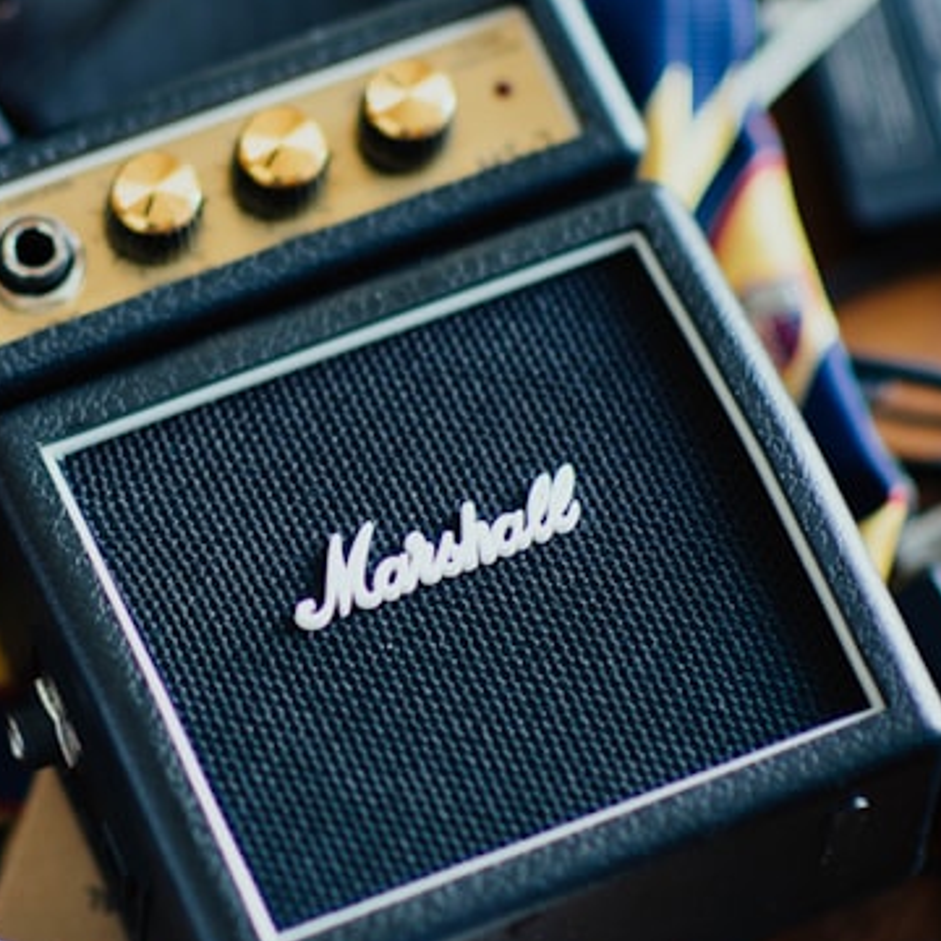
Distance from pixel column 226, row 194 to the black electronic device at column 409, row 539? Measured in 3D, the distance from the black electronic device at column 409, row 539 to pixel column 226, row 194 is 2.2 in.
How far does the camera sit from the black electronic device at column 409, row 539? The estimated depth of the black electronic device at column 409, row 539 from the camera is 21.0 in.
Work out how far pixel column 610, row 780 is from the camera's viewpoint. The depth of pixel column 610, row 780 is 20.6 in.
From this vantage point, how far off is pixel column 226, row 194? The depth of pixel column 226, row 194 is 21.8 in.
